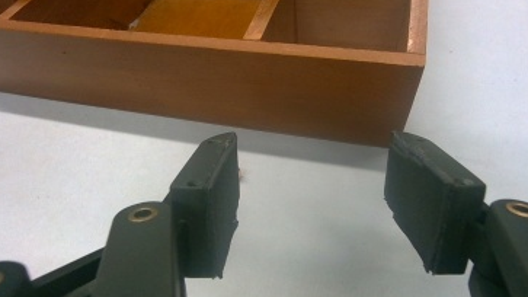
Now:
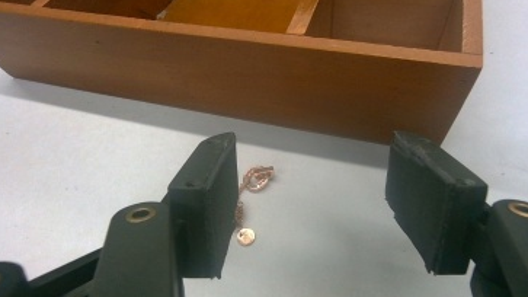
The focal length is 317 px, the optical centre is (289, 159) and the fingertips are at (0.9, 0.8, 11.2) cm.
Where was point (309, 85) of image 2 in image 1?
[269, 88]
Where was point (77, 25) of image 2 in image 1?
[43, 37]
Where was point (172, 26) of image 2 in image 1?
[135, 36]
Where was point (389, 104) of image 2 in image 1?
[346, 103]
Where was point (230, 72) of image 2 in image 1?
[194, 78]
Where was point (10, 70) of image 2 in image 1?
out of view
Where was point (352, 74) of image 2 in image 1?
[308, 77]
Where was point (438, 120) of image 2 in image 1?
[393, 117]
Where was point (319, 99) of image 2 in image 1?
[280, 101]
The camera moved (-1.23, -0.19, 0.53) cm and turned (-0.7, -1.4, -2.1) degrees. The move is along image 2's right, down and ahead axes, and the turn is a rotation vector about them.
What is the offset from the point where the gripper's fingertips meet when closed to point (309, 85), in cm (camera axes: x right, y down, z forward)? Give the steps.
Same point in image 1: (269, 88)
Lens distortion: small
Corrected for the turn = (269, 88) rotated by (0.7, 1.4, 2.1) degrees = (279, 83)
Shift in x = 279 - 309 = -30 px
Pixels from centre = 279 - 289 = -10 px
Depth = (focal length × move right - pixels from centre × move ahead) / shift = (317 × (-1.23) - (-10) × 0.53) / (-30) = (-389.91 - (-5.3)) / (-30) = -384.61 / (-30) = 12.8 cm
Right of the camera = (x - centre x) × depth / focal length = (309 - 289) × 12.8 / 317 = 0.8 cm
Down from the camera = (y - centre y) × depth / focal length = (85 - 159) × 12.8 / 317 = -3.0 cm
From the fingertips = (right, down, depth) - fingertips = (0.8, -3.0, 12.8) - (0.9, 0.8, 11.2) = (-0.1, -3.8, 1.6) cm
Between the fingers? no
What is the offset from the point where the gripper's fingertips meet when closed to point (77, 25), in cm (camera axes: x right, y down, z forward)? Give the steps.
Same point in image 1: (43, 37)
Lens distortion: small
Corrected for the turn = (43, 37) rotated by (0.7, 1.4, 2.1) degrees = (59, 26)
Shift in x = 59 - 77 = -18 px
Pixels from centre = 59 - 289 = -230 px
Depth = (focal length × move right - pixels from centre × move ahead) / shift = (317 × (-1.23) - (-230) × 0.53) / (-18) = (-389.91 - (-121.9)) / (-18) = -268.01 / (-18) = 14.9 cm
Right of the camera ≈ -10.1 cm
Down from the camera ≈ -6.4 cm
From the fingertips = (right, down, depth) - fingertips = (-10.1, -6.4, 14.9) - (0.9, 0.8, 11.2) = (-11.0, -7.2, 3.7) cm
Between the fingers? no
